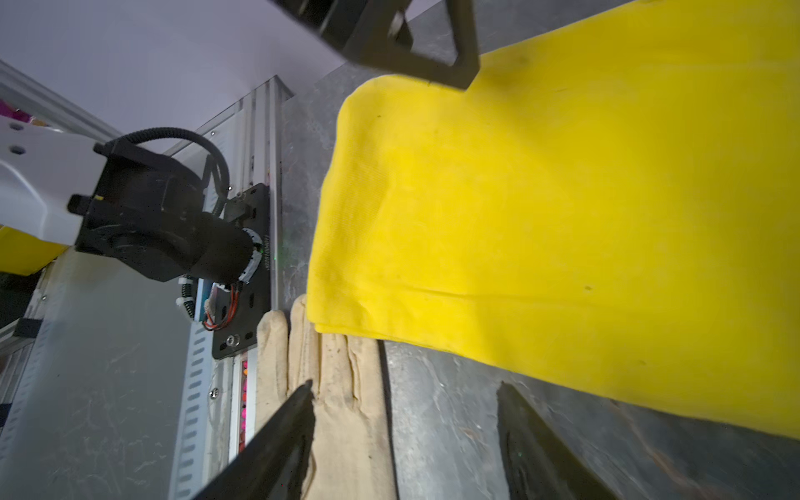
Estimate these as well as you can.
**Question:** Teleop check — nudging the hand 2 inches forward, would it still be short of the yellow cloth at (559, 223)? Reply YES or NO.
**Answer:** YES

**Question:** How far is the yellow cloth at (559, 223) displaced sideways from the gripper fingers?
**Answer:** 0.11 meters right

